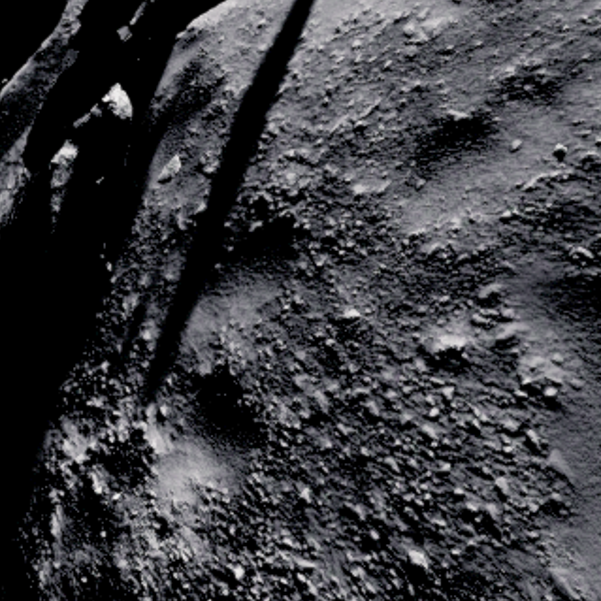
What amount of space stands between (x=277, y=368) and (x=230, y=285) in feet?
2.54

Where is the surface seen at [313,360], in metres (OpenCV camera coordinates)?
(0.05, 0.29, 3.38)

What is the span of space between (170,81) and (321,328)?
12.6 ft

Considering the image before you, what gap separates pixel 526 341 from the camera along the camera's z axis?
8.68 feet

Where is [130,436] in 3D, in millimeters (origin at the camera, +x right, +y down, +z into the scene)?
(-1175, 890, 4216)

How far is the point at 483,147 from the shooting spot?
303cm

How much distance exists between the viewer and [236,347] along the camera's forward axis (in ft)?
12.6

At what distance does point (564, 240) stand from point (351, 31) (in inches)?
87.2

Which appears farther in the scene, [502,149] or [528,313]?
[502,149]

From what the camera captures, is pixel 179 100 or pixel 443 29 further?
pixel 179 100

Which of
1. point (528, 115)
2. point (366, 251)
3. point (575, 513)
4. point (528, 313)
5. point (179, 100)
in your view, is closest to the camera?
point (575, 513)

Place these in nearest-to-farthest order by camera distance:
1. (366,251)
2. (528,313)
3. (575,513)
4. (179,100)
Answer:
(575,513), (528,313), (366,251), (179,100)

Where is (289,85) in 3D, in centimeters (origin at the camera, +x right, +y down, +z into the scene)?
(-9, -161, 432)

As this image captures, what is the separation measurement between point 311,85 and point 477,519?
2.82 m

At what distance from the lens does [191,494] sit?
365 cm

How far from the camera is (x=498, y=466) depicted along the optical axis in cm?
260

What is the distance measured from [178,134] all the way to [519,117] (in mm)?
3318

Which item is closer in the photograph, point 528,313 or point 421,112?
point 528,313

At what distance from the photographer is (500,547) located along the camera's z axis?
2.52 meters

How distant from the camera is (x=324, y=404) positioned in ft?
10.6

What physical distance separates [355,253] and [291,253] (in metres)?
0.50

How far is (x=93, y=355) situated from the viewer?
5005mm

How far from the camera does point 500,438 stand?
2.62m
